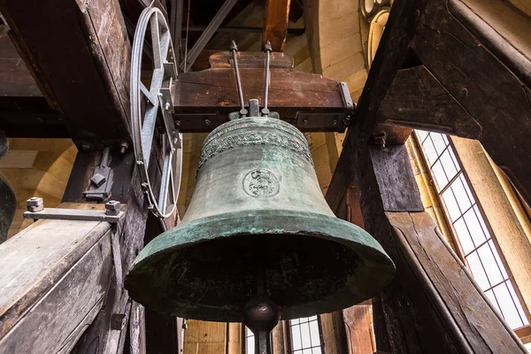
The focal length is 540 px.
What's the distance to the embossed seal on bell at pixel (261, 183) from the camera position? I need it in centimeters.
Close to 206.8 centimeters.
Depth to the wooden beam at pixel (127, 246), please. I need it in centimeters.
The depth is 247.1 centimeters.
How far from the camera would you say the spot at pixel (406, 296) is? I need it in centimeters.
232.5 centimeters.
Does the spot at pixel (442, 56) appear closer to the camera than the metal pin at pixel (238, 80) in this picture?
yes
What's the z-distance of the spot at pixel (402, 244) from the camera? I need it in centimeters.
Depth: 237.5 centimeters.
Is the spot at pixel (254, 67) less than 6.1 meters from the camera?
yes
